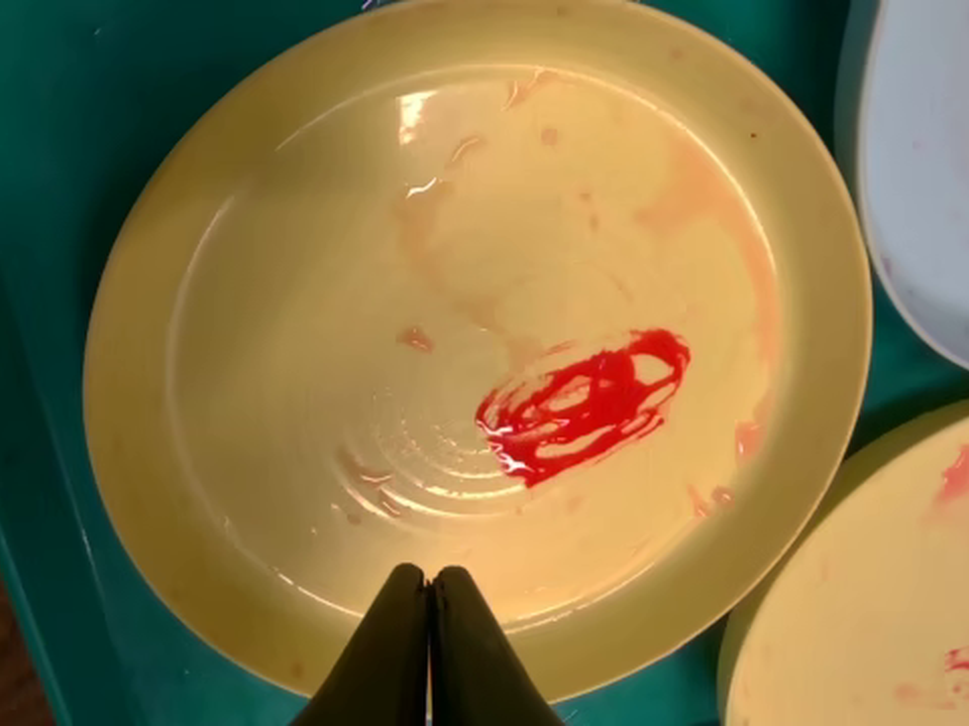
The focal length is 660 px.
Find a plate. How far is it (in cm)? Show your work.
Pixel: (479, 333)
Opposite edges: (87, 349), (867, 349)
Size in the image = 867 - 87 = 780 px
True size: about 18.2 cm
Depth = focal length * true size / size in the image = 660 * 18.2 / 780 = 15.4 cm
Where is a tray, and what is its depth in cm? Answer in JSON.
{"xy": [17, 103], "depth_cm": 13.6}
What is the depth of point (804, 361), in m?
0.174
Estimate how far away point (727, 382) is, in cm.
18.0
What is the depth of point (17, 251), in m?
0.147
